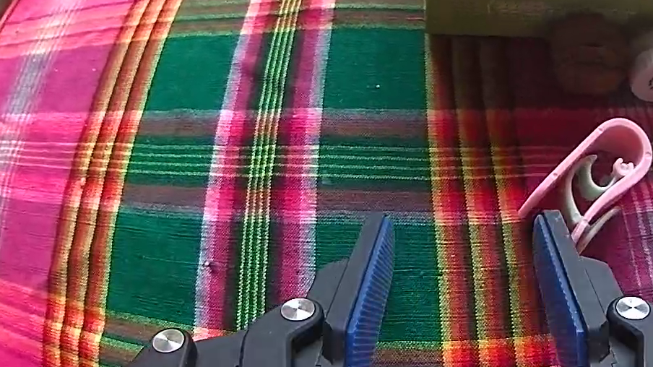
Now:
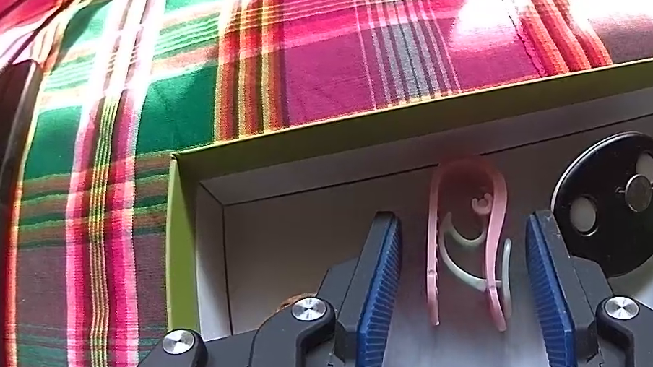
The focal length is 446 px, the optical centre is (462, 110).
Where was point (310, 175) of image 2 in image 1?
out of view
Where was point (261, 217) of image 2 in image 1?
out of view
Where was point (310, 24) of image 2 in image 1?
out of view
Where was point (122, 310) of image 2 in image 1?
out of view
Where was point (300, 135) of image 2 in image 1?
out of view
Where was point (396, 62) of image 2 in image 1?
out of view
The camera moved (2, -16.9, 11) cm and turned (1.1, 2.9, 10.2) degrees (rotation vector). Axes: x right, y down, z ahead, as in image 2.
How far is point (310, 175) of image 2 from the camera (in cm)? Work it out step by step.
In image 1: out of view, so can't triangulate
Depth ~ 12.8 cm
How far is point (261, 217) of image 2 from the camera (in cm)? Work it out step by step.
In image 1: out of view, so can't triangulate
Depth ~ 13.0 cm
